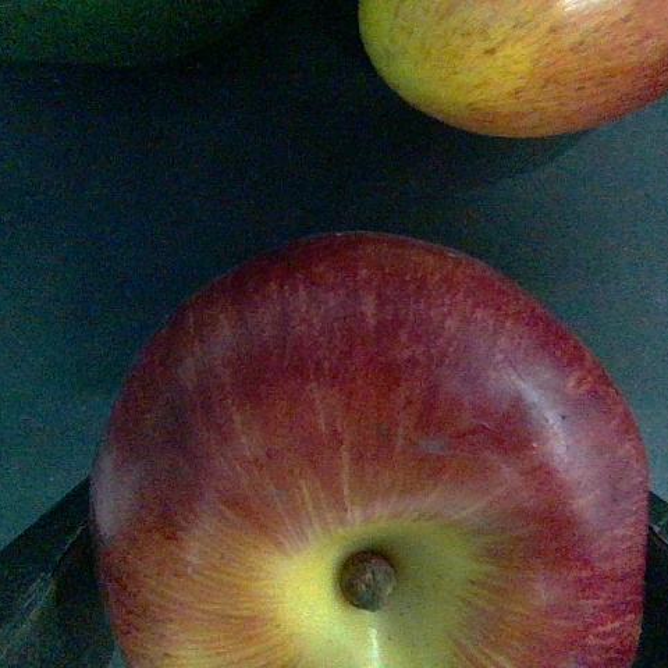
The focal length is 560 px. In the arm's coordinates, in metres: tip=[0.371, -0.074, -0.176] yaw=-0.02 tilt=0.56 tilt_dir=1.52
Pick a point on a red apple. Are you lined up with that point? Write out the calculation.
Red apple: at (373, 461)
Going straight down, the gripper lands at: (354, 464)
Error right in the picture ≈ -0.002 m
Error up in the picture ≈ 0.008 m
Picture right, in the arm's axes = (cos(yaw), sin(yaw)) = (cos(-0.02), sin(-0.02)) = (1.000, -0.020)
Picture up, in the arm's axes = (-sin(yaw), cos(yaw)) = (0.020, 1.000)
Move = error right × picture right + error up × picture up = -0.002 × (1.000, -0.020) + 0.008 × (0.020, 1.000) = (-0.002, 0.008) m
New position = tip + move = (0.371, -0.074) + (-0.002, 0.008) = (0.369, -0.066) m
Distance to move = √((-0.002)² + 0.008²) = 0.008 m
Lined up (within 0.02 m)? 0.008 < 0.02, so yes
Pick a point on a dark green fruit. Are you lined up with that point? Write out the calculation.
Dark green fruit: at (61, 21)
Going straight down, the gripper lands at: (354, 464)
Error right in the picture ≈ -0.050 m
Error up in the picture ≈ 0.074 m
Picture right, in the arm's axes = (cos(yaw), sin(yaw)) = (cos(-0.02), sin(-0.02)) = (1.000, -0.020)
Picture up, in the arm's axes = (-sin(yaw), cos(yaw)) = (0.020, 1.000)
Move = error right × picture right + error up × picture up = -0.050 × (1.000, -0.020) + 0.074 × (0.020, 1.000) = (-0.049, 0.075) m
New position = tip + move = (0.371, -0.074) + (-0.049, 0.075) = (0.322, 0.001) m
Distance to move = √((-0.049)² + 0.075²) = 0.090 m
Lined up (within 0.02 m)? 0.090 ≥ 0.02, so no
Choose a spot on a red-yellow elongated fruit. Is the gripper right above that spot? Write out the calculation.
Red-yellow elongated fruit: at (533, 63)
Going straight down, the gripper lands at: (354, 464)
Error right in the picture ≈ 0.024 m
Error up in the picture ≈ 0.064 m
Picture right, in the arm's axes = (cos(yaw), sin(yaw)) = (cos(-0.02), sin(-0.02)) = (1.000, -0.020)
Picture up, in the arm's axes = (-sin(yaw), cos(yaw)) = (0.020, 1.000)
Move = error right × picture right + error up × picture up = 0.024 × (1.000, -0.020) + 0.064 × (0.020, 1.000) = (0.025, 0.064) m
New position = tip + move = (0.371, -0.074) + (0.025, 0.064) = (0.396, -0.010) m
Distance to move = √(0.025² + 0.064²) = 0.069 m
Lined up (within 0.02 m)? 0.069 ≥ 0.02, so no
